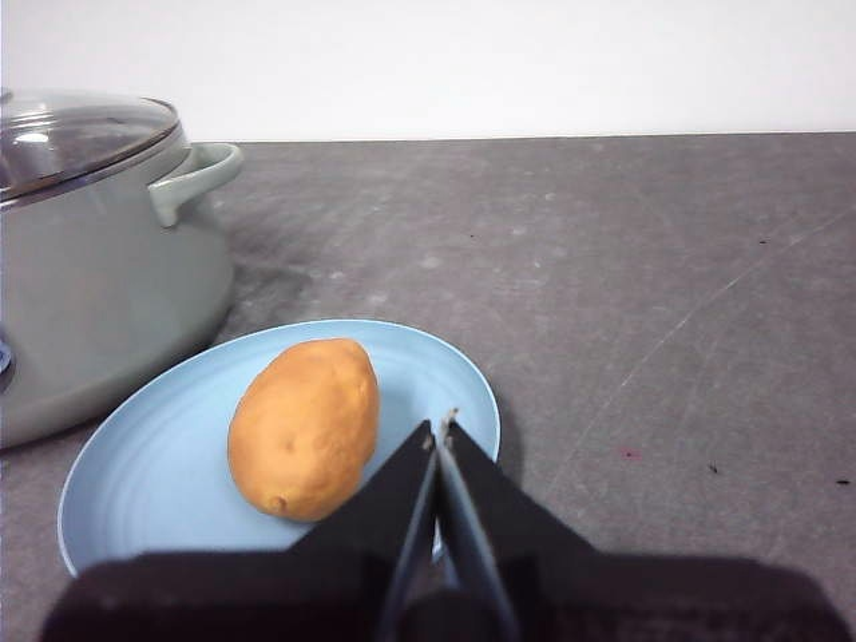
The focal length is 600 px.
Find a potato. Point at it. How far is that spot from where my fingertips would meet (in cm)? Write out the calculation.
Where the fingertips would meet: at (438, 435), depth ~ 13.4 cm
Potato: at (304, 425), depth ~ 24.7 cm
Forward = object depth - fingertip depth = 24.7 - 13.4 = 11.3 cm
Right of the fingertips ~ -5.5 cm
Down from the fingertips ~ 1.8 cm
Straight-line distance = sqrt(forward**2 + right**2 + down**2) = sqrt(11.3**2 + (-5.5)**2 + 1.8**2) = 12.7 cm
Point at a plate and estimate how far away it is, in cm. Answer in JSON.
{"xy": [161, 454], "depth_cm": 30.8}
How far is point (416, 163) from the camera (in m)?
0.702
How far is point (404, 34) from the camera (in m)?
0.727
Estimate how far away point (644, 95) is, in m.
0.700
